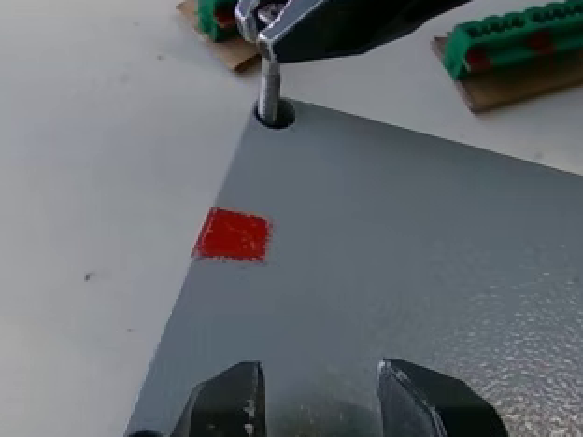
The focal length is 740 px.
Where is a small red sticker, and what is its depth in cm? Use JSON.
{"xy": [232, 234], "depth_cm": 12.5}
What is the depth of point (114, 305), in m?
0.175
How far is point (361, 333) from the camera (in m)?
0.117
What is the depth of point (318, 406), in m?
0.111
